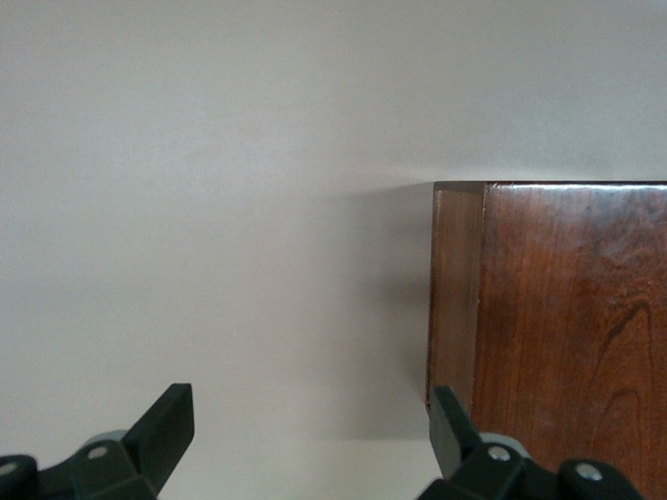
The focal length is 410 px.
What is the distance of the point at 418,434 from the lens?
2.094 ft

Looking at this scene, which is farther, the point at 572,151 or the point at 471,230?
the point at 572,151

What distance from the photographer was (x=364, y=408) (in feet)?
2.072

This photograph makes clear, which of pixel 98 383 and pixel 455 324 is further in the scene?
pixel 98 383

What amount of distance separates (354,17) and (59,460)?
81.7cm

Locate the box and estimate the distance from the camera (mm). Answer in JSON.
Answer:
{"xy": [562, 314], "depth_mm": 385}

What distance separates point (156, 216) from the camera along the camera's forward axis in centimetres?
58.4

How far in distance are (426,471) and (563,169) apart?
0.509 m

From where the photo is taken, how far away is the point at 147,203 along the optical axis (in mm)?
581

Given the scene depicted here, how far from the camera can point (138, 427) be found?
4.71 inches

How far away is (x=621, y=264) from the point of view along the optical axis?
0.376 meters

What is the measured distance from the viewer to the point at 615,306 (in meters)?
0.383

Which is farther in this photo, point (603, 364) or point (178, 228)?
point (178, 228)

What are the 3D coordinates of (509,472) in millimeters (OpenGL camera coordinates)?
(42, -53, -98)

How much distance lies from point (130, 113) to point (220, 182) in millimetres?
155

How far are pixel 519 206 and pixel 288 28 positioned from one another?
0.387 meters

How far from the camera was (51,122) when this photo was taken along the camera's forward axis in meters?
0.562

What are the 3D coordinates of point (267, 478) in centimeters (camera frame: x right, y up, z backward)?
(-11.3, -36.7, -65.5)
